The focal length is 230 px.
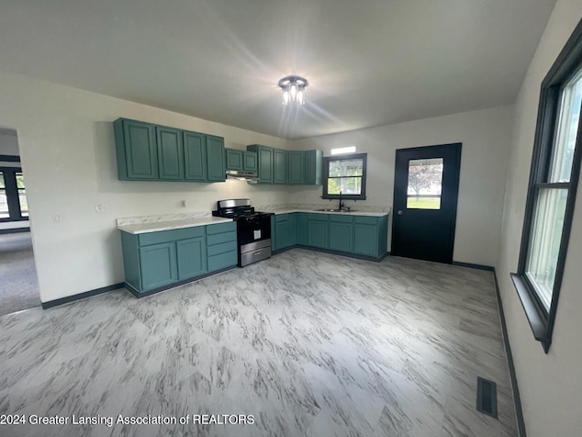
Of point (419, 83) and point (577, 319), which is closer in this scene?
point (577, 319)

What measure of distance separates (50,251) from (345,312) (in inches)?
143

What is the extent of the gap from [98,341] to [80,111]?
2748 millimetres

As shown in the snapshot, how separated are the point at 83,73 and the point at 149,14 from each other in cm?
148

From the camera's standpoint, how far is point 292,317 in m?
2.64

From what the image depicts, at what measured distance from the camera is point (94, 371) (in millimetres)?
1869

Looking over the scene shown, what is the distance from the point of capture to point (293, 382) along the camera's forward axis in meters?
1.75

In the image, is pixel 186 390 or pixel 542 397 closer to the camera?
pixel 542 397

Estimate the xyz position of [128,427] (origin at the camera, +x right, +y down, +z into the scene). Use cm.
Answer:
(-99, 128, 143)

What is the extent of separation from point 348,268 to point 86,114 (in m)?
4.43

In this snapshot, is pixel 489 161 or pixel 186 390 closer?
pixel 186 390

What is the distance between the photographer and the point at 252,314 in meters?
2.70

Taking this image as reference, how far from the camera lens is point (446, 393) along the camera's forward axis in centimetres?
164

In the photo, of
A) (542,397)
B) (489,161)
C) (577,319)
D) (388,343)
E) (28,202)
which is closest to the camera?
(577,319)

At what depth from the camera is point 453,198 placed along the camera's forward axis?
4.10 meters

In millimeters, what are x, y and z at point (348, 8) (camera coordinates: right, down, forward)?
(402, -1467, 1638)

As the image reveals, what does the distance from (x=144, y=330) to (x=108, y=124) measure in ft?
8.88

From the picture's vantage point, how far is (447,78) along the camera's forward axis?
2.67 m

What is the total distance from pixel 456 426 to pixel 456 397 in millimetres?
242

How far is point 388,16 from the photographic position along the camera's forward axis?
1726 millimetres

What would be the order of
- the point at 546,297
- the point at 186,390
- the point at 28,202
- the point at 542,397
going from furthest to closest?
the point at 28,202
the point at 186,390
the point at 546,297
the point at 542,397

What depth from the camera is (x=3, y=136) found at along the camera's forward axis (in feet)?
21.9

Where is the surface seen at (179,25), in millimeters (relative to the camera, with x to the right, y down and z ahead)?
(-856, -1486, 1802)
